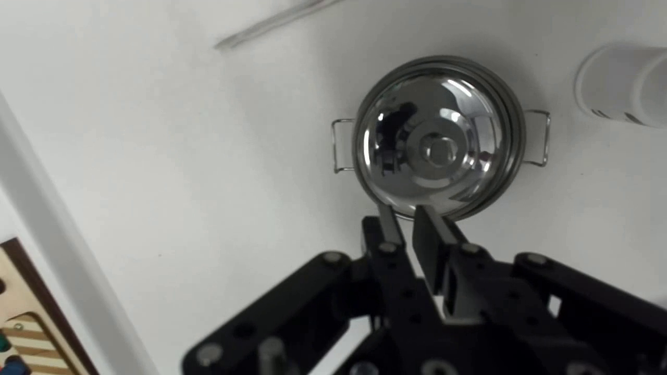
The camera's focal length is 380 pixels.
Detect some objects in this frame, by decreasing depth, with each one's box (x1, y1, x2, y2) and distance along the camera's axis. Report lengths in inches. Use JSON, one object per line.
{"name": "clear plastic stick", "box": [214, 0, 342, 49], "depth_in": 9.8}
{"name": "silver metal pot", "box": [331, 56, 551, 220], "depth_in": 8.4}
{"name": "white cup", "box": [575, 44, 667, 128], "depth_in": 7.9}

